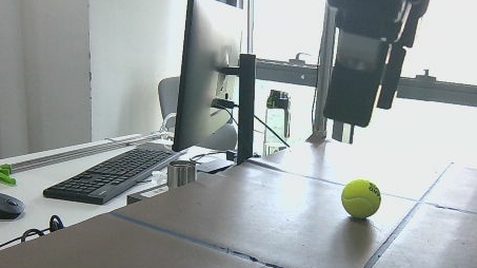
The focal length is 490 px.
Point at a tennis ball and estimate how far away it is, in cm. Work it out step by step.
Position in the image: (361, 198)
Endpoints: (340, 198), (381, 198)
Size in pixels = 381 - 340 = 41 px
Physical size ~ 6.8 cm
Depth = focal length * physical size / size in pixels = 490 * 6.8 / 41 = 81.3 cm
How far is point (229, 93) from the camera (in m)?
1.31
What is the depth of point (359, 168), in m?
1.16
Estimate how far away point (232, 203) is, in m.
0.85
